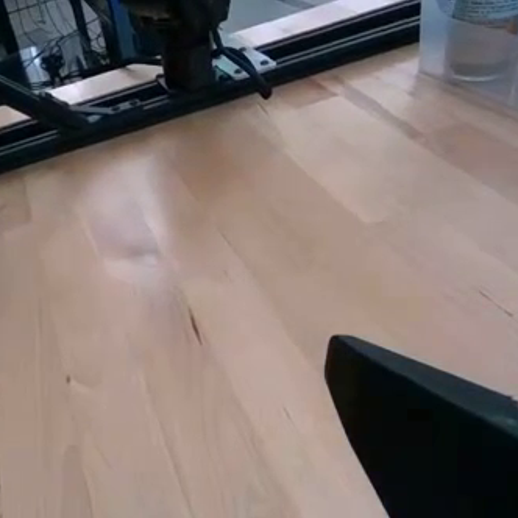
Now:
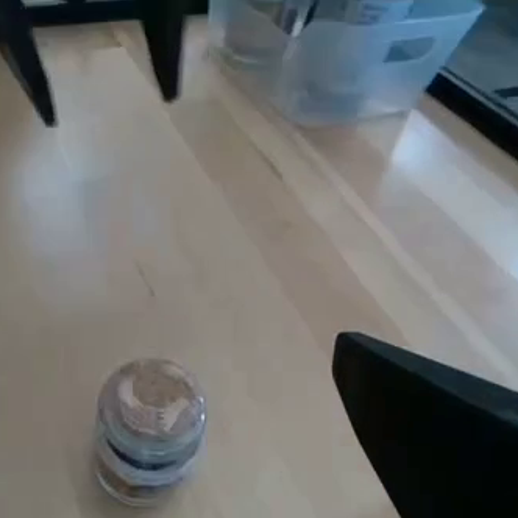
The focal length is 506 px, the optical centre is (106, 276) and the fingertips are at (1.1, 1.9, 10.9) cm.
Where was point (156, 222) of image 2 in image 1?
[476, 247]
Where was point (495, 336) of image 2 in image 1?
out of view
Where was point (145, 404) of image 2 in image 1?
out of view
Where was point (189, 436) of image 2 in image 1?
out of view
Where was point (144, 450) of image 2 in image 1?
out of view
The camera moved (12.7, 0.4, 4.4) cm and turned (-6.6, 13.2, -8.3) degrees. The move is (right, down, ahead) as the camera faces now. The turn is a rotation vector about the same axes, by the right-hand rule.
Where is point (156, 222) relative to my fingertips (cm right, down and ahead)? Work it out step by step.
In image 1: (476, 247)
Lens distortion: small
Corrected for the turn = (476, 247) rotated by (6.6, -13.2, 8.3) degrees = (327, 235)
Disparity in x = 327 − 156 = 171 px
Pixels from centre = 327 − 106 = 221 px
Depth = (focal length × move right − pixels from centre × move ahead) / disparity = (506 × 12.7 − 221 × 4.4) / 171 = (6426.2 − 972.4) / 171 = 5453.8 / 171 = 31.9 cm
Right of the camera = (x − centre x) × depth / focal length = (156 − 106) × 31.9 / 506 = 3.2 cm
Down from the camera = (y − centre y) × depth / focal length = (222 − 276) × 31.9 / 506 = -3.4 cm
From the fingertips = (right, down, depth) − fingertips = (3.2, -3.4, 31.9) − (1.1, 1.9, 10.9) = (2.1, -5.3, 21.0) cm
If I closed now, would that point be between the fingertips? no
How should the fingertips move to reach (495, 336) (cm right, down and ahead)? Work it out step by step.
In image 1: out of view, so can't triangulate
Depth ≈ 27.3 cm
Right of the camera ≈ 21.3 cm
Down from the camera ≈ 3.2 cm
From the fingertips = (right, down, depth) − fingertips = (21.3, 3.2, 27.3) − (1.1, 1.9, 10.9) = (20.2, 1.3, 16.4) cm
If I closed now, would that point be between the fingertips? no
